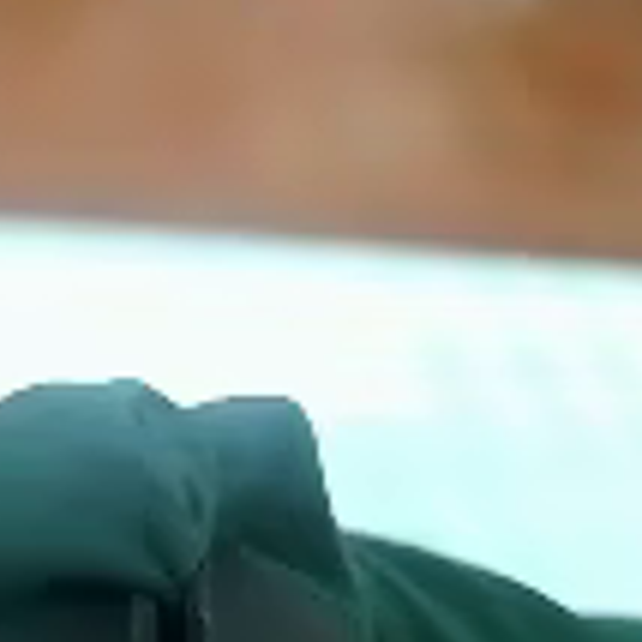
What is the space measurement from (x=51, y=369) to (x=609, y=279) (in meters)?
0.48

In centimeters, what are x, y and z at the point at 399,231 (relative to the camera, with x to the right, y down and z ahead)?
(5.4, -6.2, 101.0)

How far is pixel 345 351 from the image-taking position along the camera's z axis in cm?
90.3

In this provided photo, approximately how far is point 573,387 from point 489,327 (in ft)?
0.23

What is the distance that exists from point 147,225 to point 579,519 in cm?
32.3

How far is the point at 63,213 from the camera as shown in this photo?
33.92 inches

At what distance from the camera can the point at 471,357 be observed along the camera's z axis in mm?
956

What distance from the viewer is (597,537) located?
901mm

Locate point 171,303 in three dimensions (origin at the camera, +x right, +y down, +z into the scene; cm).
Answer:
(-8.9, -1.1, 85.4)

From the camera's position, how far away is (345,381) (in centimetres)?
88.5

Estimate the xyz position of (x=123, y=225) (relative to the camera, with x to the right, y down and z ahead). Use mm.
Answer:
(-121, -59, 880)

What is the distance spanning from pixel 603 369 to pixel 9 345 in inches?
17.23

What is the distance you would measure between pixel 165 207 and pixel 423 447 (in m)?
0.22

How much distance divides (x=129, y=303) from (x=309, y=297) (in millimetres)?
132

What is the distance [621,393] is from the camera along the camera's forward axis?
1009mm

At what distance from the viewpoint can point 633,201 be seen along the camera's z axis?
1.18 metres

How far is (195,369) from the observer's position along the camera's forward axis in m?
0.83

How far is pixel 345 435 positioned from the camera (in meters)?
0.85
